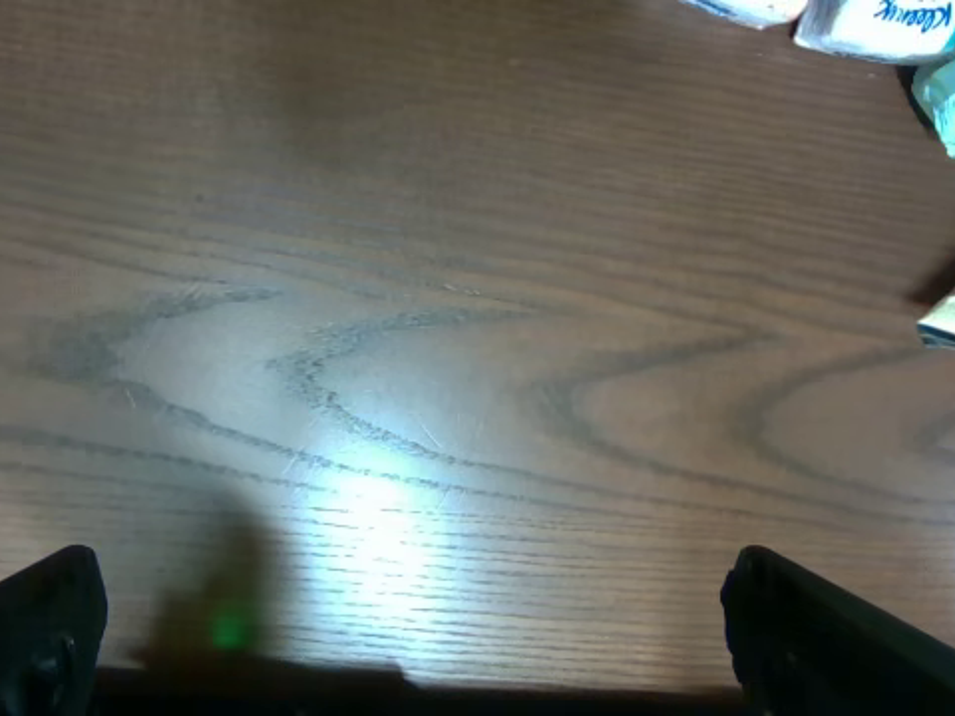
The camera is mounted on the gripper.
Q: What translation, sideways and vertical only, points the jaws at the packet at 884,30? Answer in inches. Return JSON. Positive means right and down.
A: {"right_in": 6.9, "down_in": -3.0}
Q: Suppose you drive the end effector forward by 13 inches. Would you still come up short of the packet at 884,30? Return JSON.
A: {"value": false}
